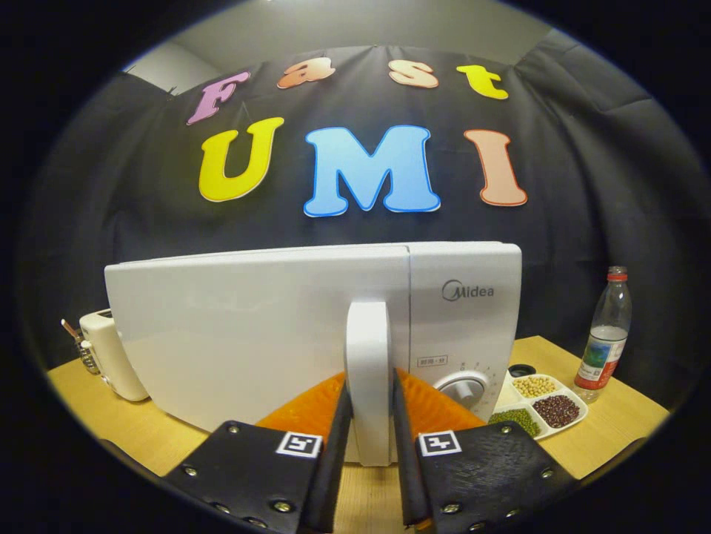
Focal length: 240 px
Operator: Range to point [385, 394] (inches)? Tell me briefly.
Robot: Around 4.1 inches.
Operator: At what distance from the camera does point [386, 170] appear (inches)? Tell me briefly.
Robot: I'd estimate 23.0 inches.
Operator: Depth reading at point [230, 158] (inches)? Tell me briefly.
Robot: 24.6 inches from the camera.
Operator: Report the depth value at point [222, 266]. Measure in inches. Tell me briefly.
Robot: Approximately 5.1 inches.
